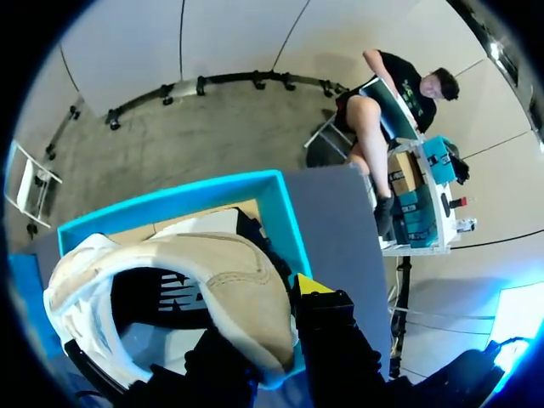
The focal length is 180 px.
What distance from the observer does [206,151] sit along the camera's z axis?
43.57 inches

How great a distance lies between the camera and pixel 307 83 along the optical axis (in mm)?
1584

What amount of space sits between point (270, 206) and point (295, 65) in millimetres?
1701

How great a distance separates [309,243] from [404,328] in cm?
203.2

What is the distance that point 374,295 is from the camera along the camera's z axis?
0.43 m

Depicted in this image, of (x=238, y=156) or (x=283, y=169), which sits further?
(x=283, y=169)

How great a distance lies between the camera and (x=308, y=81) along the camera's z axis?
1.57 m

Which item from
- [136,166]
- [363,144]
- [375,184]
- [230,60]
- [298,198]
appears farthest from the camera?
[230,60]

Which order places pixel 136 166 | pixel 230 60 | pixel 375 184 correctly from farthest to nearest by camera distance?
1. pixel 230 60
2. pixel 136 166
3. pixel 375 184

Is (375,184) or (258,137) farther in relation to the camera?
(258,137)

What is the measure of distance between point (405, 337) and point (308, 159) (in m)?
2.20

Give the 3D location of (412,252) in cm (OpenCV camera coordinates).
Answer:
(94.2, 31.4, 103.7)

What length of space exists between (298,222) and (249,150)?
0.98 metres

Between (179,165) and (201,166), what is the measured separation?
6.00 inches

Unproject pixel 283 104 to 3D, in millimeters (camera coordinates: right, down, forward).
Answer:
(-3, -941, 1411)

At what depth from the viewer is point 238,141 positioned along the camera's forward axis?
119.9 cm

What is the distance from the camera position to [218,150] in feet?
3.73

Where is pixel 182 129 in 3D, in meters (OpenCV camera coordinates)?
(-0.739, -0.579, 1.061)

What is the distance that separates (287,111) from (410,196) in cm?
120.8

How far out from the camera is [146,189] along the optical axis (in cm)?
91.8

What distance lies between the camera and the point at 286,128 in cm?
136.6

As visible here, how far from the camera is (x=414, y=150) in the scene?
102.6 cm

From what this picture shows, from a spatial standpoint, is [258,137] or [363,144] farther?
[258,137]
